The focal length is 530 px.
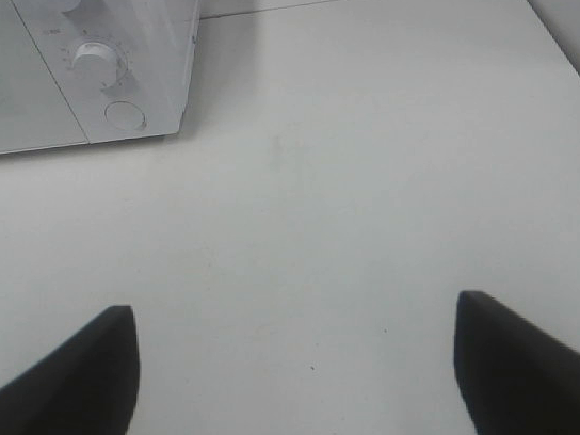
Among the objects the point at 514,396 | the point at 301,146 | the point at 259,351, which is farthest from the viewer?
the point at 301,146

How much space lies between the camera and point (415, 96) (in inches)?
21.82

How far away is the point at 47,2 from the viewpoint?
1.325 ft

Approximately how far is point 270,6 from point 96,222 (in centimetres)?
38.9

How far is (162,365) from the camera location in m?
0.40

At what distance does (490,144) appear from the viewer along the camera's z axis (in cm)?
49.8

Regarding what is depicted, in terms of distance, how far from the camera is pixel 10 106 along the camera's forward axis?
0.50m

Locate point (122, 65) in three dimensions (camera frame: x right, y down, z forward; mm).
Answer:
(-149, -135, 468)

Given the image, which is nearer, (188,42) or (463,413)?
(463,413)

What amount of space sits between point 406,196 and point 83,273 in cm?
28.6

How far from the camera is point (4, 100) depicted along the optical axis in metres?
0.49

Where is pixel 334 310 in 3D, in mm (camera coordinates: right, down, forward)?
(33, 70, 406)

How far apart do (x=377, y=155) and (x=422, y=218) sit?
85 millimetres

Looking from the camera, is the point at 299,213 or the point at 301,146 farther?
the point at 301,146

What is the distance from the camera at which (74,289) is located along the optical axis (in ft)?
1.47

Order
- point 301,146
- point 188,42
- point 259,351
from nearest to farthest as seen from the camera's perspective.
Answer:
point 259,351
point 301,146
point 188,42

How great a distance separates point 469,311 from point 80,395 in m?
0.08

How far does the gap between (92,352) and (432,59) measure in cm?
56.9

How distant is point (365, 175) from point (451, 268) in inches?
4.74

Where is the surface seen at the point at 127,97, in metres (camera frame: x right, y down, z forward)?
(-0.152, -0.112, 0.494)

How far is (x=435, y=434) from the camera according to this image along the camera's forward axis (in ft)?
1.12

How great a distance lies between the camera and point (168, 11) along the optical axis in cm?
52.6

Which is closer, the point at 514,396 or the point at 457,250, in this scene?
the point at 514,396
